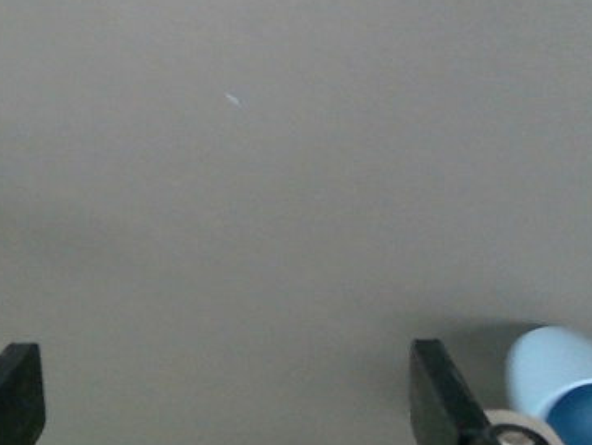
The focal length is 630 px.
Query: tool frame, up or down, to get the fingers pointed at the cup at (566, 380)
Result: down
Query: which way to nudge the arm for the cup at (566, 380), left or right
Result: right
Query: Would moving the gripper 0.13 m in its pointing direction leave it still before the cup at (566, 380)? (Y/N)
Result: Y
